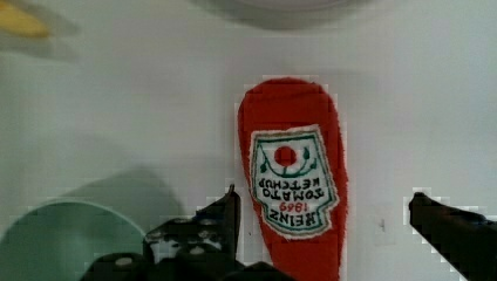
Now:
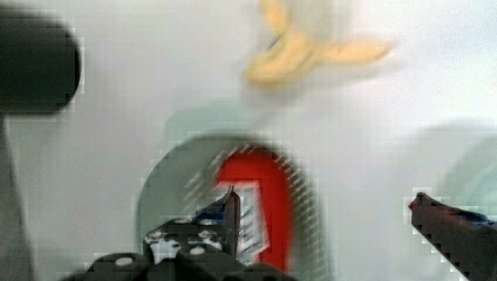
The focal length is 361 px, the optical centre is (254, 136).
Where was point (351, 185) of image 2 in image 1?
out of view
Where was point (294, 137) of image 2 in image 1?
out of view
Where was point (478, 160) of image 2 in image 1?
out of view
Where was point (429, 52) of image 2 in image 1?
out of view
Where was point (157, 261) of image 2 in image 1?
on the gripper
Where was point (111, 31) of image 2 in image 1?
out of view
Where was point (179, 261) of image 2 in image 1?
on the gripper
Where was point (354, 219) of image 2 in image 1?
out of view
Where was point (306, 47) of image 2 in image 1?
out of view
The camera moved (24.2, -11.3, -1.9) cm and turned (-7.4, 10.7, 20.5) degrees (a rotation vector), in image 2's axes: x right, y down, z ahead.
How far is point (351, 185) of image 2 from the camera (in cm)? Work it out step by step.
In image 1: out of view, so can't triangulate
Depth by eye ≈ 36.1 cm
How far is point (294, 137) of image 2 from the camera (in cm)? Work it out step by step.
In image 1: out of view, so can't triangulate
Depth by eye ≈ 35.1 cm
